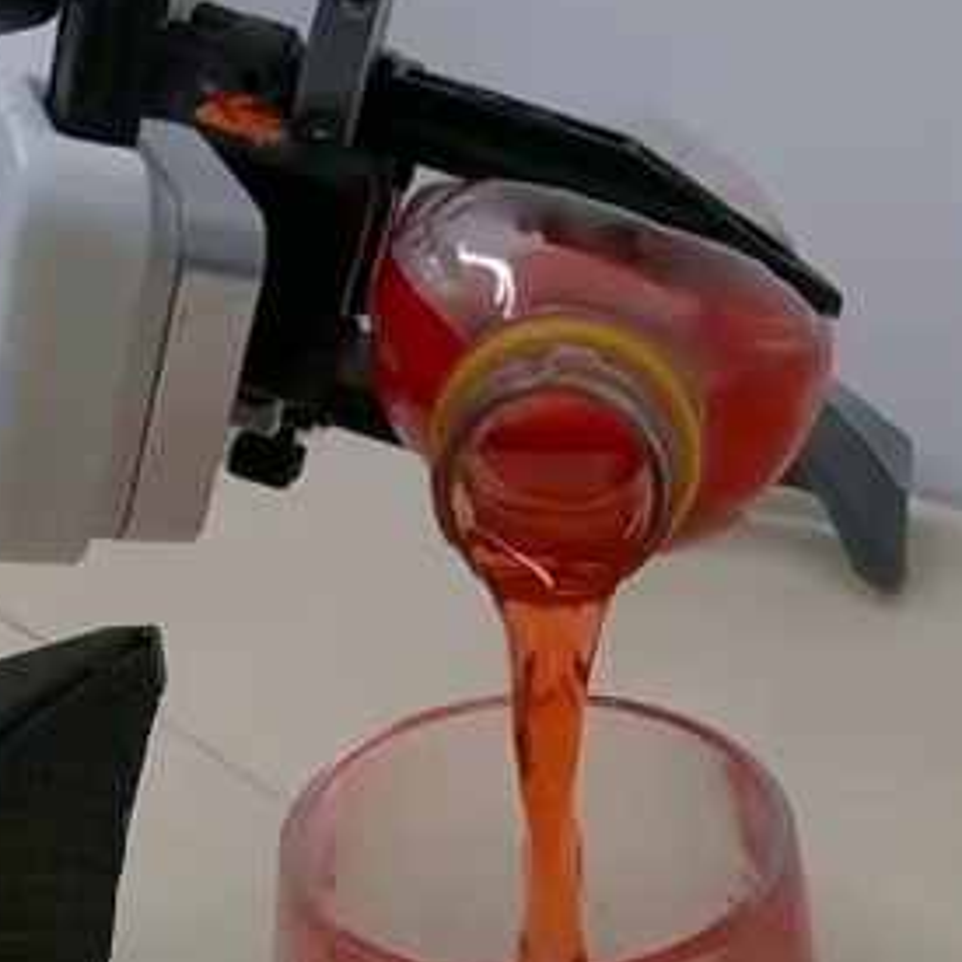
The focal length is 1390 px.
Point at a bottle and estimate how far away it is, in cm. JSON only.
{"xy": [599, 379], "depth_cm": 15.7}
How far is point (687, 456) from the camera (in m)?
0.166
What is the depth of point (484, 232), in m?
0.169
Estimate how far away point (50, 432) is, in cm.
16.2
